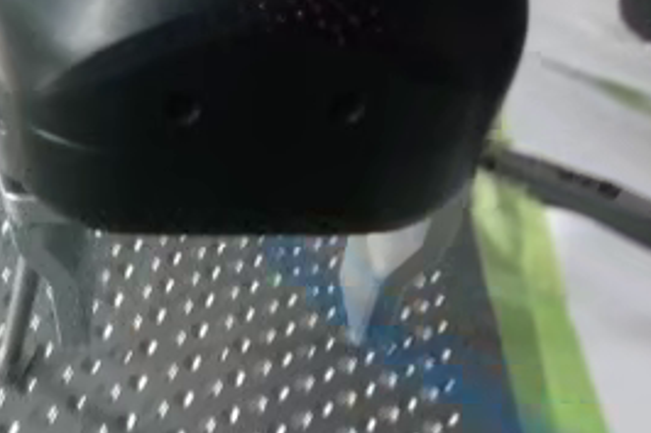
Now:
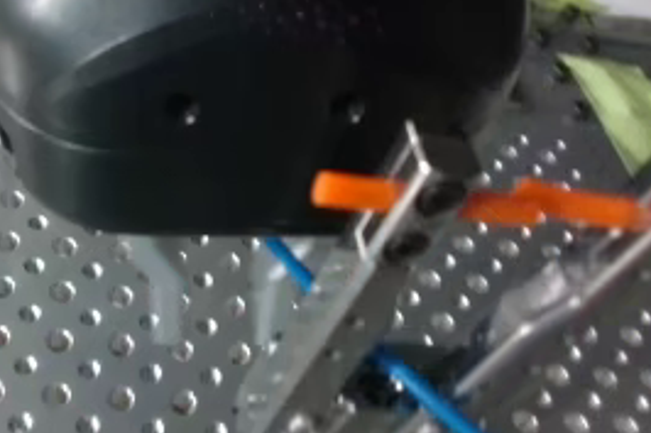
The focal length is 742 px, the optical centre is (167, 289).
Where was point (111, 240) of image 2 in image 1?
hidden
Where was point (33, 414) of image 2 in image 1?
out of view
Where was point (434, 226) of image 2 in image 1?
on the gripper
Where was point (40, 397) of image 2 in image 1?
out of view
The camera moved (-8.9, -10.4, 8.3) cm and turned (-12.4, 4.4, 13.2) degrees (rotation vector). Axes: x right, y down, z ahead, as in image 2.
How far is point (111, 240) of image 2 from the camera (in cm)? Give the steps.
In image 1: hidden, so can't triangulate
Depth by eye ≈ 26.9 cm
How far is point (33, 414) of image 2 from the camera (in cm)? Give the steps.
In image 1: out of view, so can't triangulate
Depth by eye ≈ 22.4 cm
